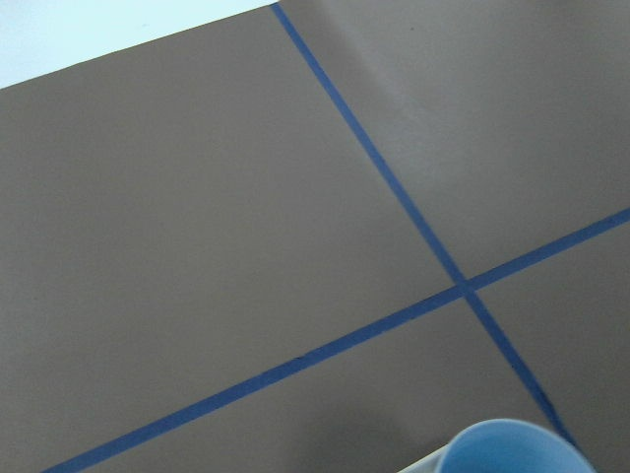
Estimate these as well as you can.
<question>depth of the spot at column 549, row 423
(Unit: inches) No need to be exact. Return JSON.</question>
<answer>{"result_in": 12}</answer>
<question>depth of the spot at column 279, row 314
(Unit: inches) No need to be exact. Return JSON.</question>
<answer>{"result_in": 14}</answer>
<question>depth of the spot at column 598, row 27
(Unit: inches) No need to be exact. Return JSON.</question>
<answer>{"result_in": 20}</answer>
<question>depth of the spot at column 165, row 367
(Unit: inches) No need to be exact. Return JSON.</question>
<answer>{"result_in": 13}</answer>
<question>depth of the spot at column 335, row 415
(Unit: inches) No need to be exact. Return JSON.</question>
<answer>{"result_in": 12}</answer>
